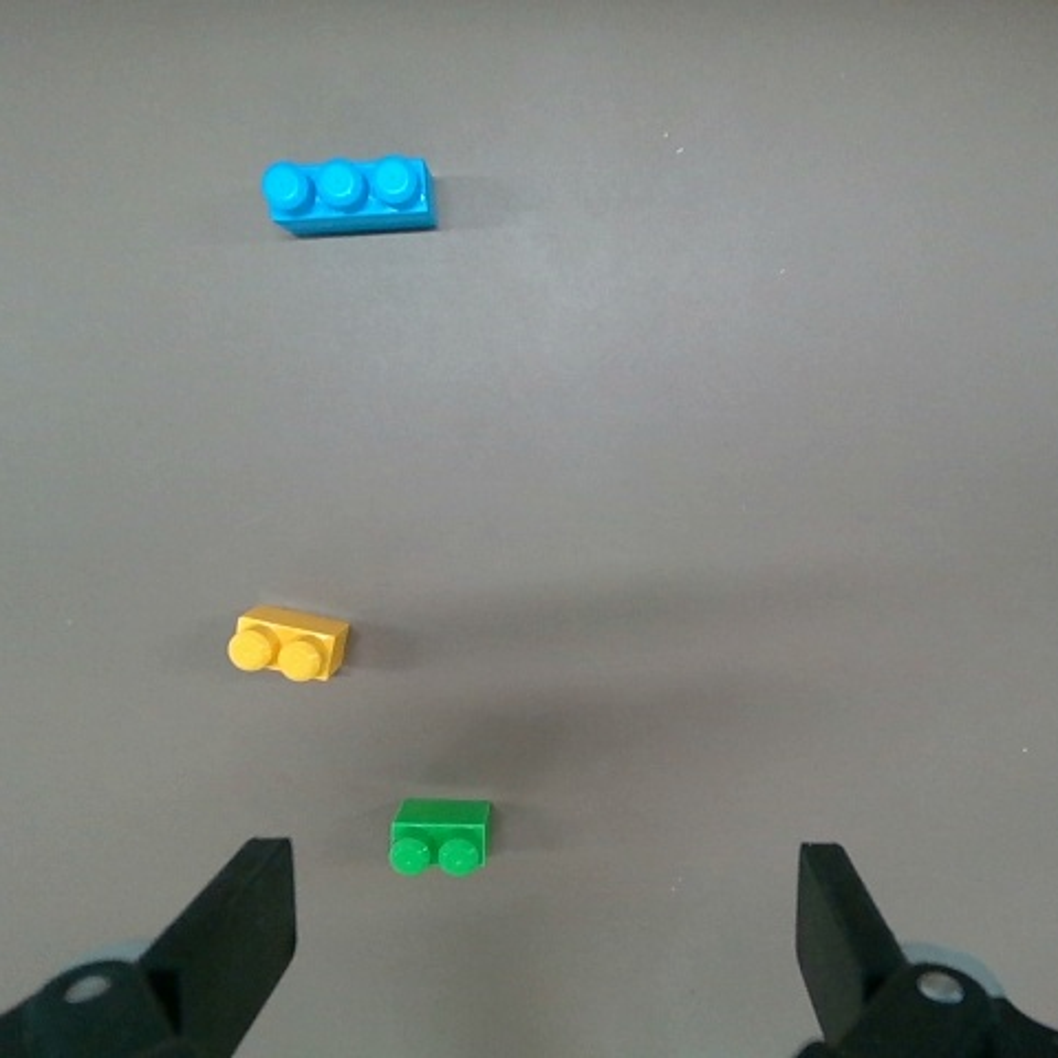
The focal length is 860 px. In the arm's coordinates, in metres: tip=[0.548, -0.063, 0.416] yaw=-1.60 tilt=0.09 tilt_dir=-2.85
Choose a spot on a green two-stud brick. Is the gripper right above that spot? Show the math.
Green two-stud brick: pixel (439, 836)
Spot straight below the gripper: (572, 525)
Error right in the image: about -0.093 m
Error up in the image: about -0.201 m
Image right, in the arm's axes = (cos(yaw), sin(yaw)) = (cos(-1.60), sin(-1.60)) = (-0.029, -1.000)
Image up, in the arm's axes = (-sin(yaw), cos(yaw)) = (1.000, -0.029)
Move = error right * image right + error up * image up = -0.093 * (-0.029, -1.000) + (-0.201) * (1.000, -0.029) = (-0.198, 0.099) m
Goal = tip + move = (0.548, -0.063) + (-0.198, 0.099) = (0.350, 0.036) m
Distance to move = sqrt((-0.198)^2 + 0.099^2) = 0.221 m
Lined up (within 0.02 m)? 0.221 >= 0.02, so no
